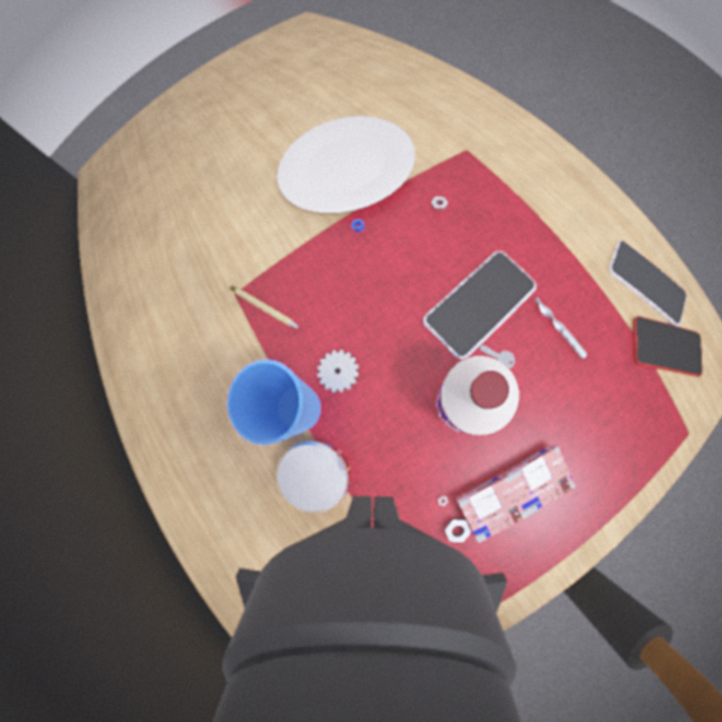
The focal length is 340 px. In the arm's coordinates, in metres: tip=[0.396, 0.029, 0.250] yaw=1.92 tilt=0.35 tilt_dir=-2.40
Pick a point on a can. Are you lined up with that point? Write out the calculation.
Can: pixel (313, 476)
Where the gripper would land: (401, 460)
Error right in the picture ≈ -0.097 m
Error up in the picture ≈ -0.019 m
Picture right, in the arm's axes = (cos(yaw), sin(yaw)) = (cos(1.92), sin(1.92)) = (-0.342, 0.940)
Picture up, in the arm's axes = (-sin(yaw), cos(yaw)) = (-0.940, -0.342)
Move = error right × picture right + error up × picture up = -0.097 × (-0.342, 0.940) + (-0.019) × (-0.940, -0.342) = (0.051, -0.085) m
New position = tip + move = (0.396, 0.029) + (0.051, -0.085) = (0.447, -0.056) m
Distance to move = √(0.051² + (-0.085)²) = 0.099 m
Lined up (within 0.02 m)? 0.099 ≥ 0.02, so no
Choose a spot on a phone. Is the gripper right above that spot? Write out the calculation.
Phone: pixel (479, 304)
Where the gripper would land: (401, 460)
Error right in the picture ≈ 0.095 m
Error up in the picture ≈ 0.188 m
Picture right, in the arm's axes = (cos(yaw), sin(yaw)) = (cos(1.92), sin(1.92)) = (-0.342, 0.940)
Picture up, in the arm's axes = (-sin(yaw), cos(yaw)) = (-0.940, -0.342)
Move = error right × picture right + error up × picture up = 0.095 × (-0.342, 0.940) + 0.188 × (-0.940, -0.342) = (-0.209, 0.025) m
New position = tip + move = (0.396, 0.029) + (-0.209, 0.025) = (0.187, 0.054) m
Distance to move = √((-0.209)² + 0.025²) = 0.210 m
Lined up (within 0.02 m)? 0.210 ≥ 0.02, so no
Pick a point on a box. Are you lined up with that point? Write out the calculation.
Box: pixel (516, 494)
Where the gripper would land: (401, 460)
Error right in the picture ≈ 0.131 m
Error up in the picture ≈ -0.037 m
Picture right, in the arm's axes = (cos(yaw), sin(yaw)) = (cos(1.92), sin(1.92)) = (-0.342, 0.940)
Picture up, in the arm's axes = (-sin(yaw), cos(yaw)) = (-0.940, -0.342)
Move = error right × picture right + error up × picture up = 0.131 × (-0.342, 0.940) + (-0.037) × (-0.940, -0.342) = (-0.010, 0.136) m
New position = tip + move = (0.396, 0.029) + (-0.010, 0.136) = (0.386, 0.165) m
Distance to move = √((-0.010)² + 0.136²) = 0.136 m
Lined up (within 0.02 m)? 0.136 ≥ 0.02, so no
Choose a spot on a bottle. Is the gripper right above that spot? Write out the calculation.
Bottle: pixel (482, 393)
Where the gripper would land: (401, 460)
Error right in the picture ≈ 0.068 m
Error up in the picture ≈ 0.066 m
Picture right, in the arm's axes = (cos(yaw), sin(yaw)) = (cos(1.92), sin(1.92)) = (-0.342, 0.940)
Picture up, in the arm's axes = (-sin(yaw), cos(yaw)) = (-0.940, -0.342)
Move = error right × picture right + error up × picture up = 0.068 × (-0.342, 0.940) + 0.066 × (-0.940, -0.342) = (-0.085, 0.041) m
New position = tip + move = (0.396, 0.029) + (-0.085, 0.041) = (0.311, 0.070) m
Distance to move = √((-0.085)² + 0.041²) = 0.094 m
Lined up (within 0.02 m)? 0.094 ≥ 0.02, so no
